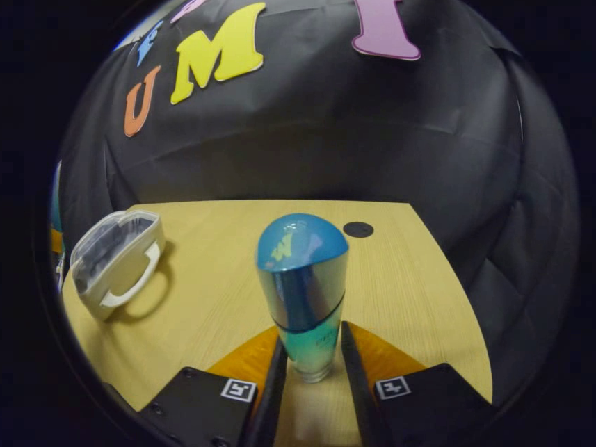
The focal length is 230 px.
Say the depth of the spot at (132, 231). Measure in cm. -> 44.0
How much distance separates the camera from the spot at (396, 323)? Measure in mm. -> 224
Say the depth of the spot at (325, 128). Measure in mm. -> 538
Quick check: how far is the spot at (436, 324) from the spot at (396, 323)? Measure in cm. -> 5.1
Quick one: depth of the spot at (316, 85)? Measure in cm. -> 47.9
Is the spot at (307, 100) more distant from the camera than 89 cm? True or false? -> False.
